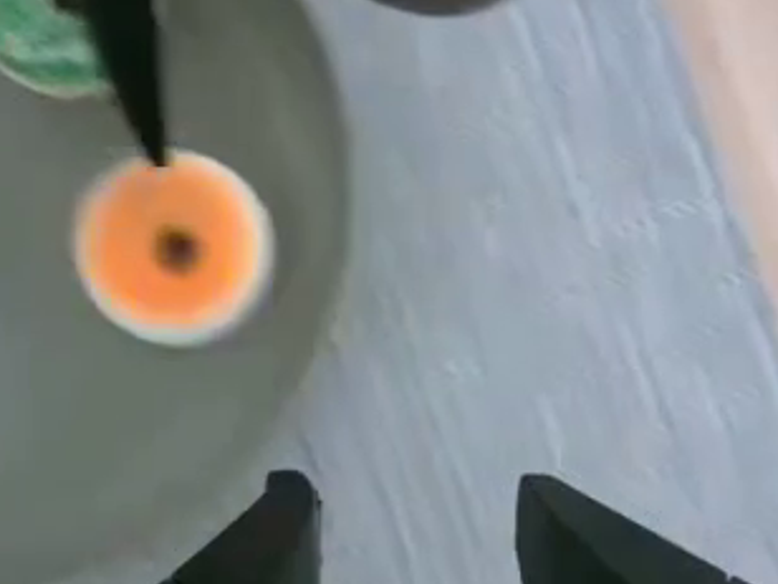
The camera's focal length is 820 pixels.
Operator: Would cropping away the right half of this picture keep the green donut at (31,34) in view? Format: JSON
Robot: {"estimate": "yes"}
Operator: Which half of the frame is the worse place to drop a tool that must not touch the tiny donut at (173,241), left or right? Format: JSON
Robot: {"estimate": "left"}
Operator: After rotating the image 360 degrees, is the green donut at (31,34) on the left or right of the tiny donut at (173,241)? Format: JSON
Robot: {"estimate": "left"}
Operator: If the robot must leave behind whichever item appears nearer the bottom of the photo, which of the tiny donut at (173,241) or the green donut at (31,34) does it take? Format: JSON
Robot: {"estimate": "the green donut"}
